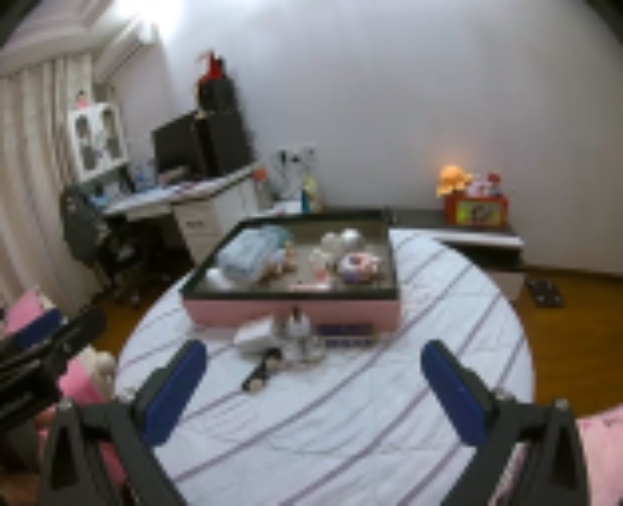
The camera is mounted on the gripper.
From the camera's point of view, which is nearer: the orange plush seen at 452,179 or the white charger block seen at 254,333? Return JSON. {"answer": "white charger block"}
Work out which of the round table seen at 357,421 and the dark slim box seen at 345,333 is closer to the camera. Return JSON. {"answer": "round table"}
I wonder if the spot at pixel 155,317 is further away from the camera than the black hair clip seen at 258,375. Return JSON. {"answer": true}
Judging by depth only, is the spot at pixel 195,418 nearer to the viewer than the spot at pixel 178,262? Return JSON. {"answer": true}
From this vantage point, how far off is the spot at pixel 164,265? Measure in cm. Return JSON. {"answer_cm": 205.3}
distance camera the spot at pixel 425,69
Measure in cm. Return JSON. {"answer_cm": 96.5}
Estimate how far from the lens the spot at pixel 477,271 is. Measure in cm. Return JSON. {"answer_cm": 33.8}
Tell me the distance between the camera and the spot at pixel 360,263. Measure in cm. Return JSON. {"answer_cm": 35.0}
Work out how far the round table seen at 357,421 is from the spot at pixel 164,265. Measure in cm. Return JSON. {"answer_cm": 231.8}
